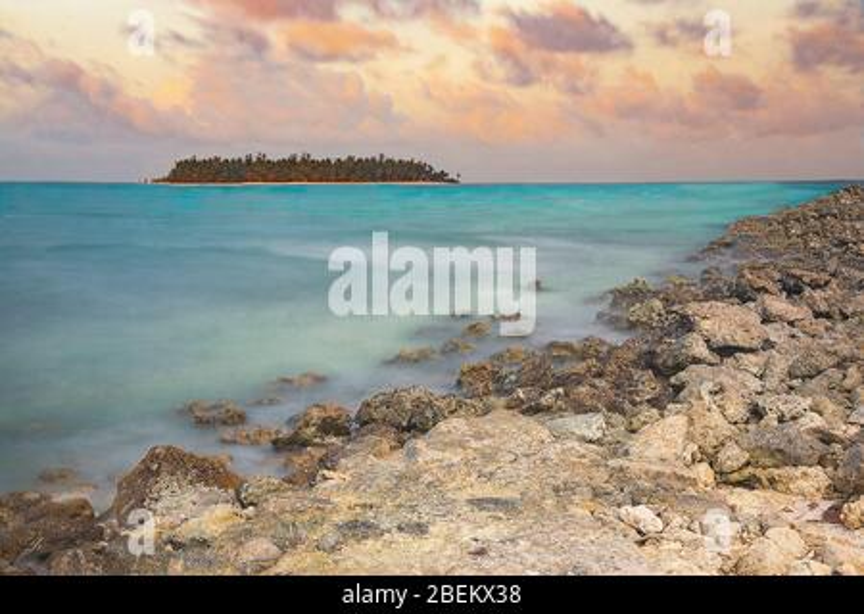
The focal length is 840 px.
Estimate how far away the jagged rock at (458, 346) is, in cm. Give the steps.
Endpoints: (440, 347), (473, 345)
Actual size ≈ 36.9 cm
Apparent size = √((473 − 440)² + (347 − 345)²) = 33 px
Distance = focal length × actual size ÷ apparent size = 840 × 36.9 ÷ 33 = 939.3 cm
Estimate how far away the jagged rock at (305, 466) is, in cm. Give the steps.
Endpoints: (283, 465), (324, 465)
Actual size ≈ 28.0 cm
Apparent size = 324 − 283 = 41 px
Distance = focal length × actual size ÷ apparent size = 840 × 28.0 ÷ 41 = 573.7 cm
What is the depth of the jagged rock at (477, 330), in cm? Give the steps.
Endpoints: (461, 332), (491, 328)
Actual size ≈ 37.0 cm
Apparent size = √((491 − 461)² + (332 − 328)²) = 30 px
Distance = focal length × actual size ÷ apparent size = 840 × 37.0 ÷ 30 = 1036.0 cm
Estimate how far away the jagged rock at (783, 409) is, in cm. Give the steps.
Endpoints: (756, 407), (812, 404)
Actual size ≈ 38.2 cm
Apparent size = √((812 − 756)² + (407 − 404)²) = 56 px
Distance = focal length × actual size ÷ apparent size = 840 × 38.2 ÷ 56 = 573.0 cm
